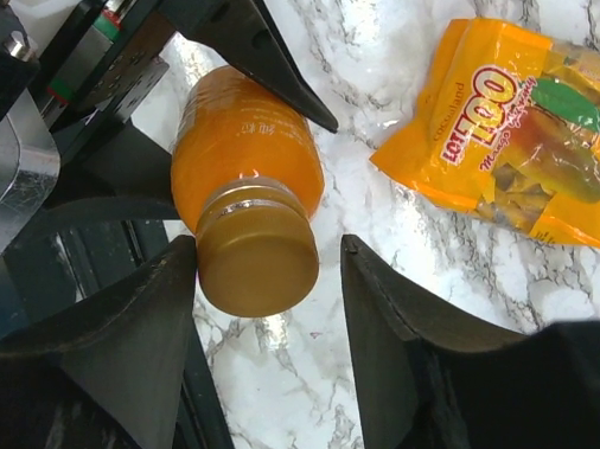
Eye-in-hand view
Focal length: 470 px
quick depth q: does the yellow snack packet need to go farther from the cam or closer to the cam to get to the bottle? closer
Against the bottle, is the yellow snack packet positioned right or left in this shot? right
